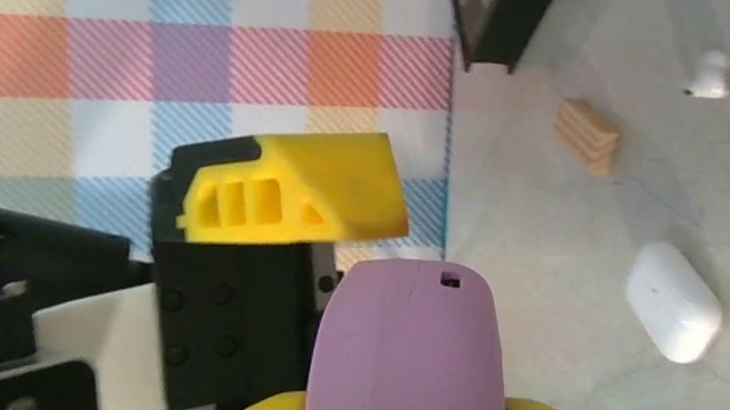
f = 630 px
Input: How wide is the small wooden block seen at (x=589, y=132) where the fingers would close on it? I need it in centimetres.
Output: 3 cm
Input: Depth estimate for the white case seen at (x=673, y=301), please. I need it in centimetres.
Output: 30 cm
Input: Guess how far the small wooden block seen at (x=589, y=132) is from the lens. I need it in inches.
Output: 16 in
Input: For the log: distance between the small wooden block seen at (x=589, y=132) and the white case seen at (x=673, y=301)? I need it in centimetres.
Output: 13 cm
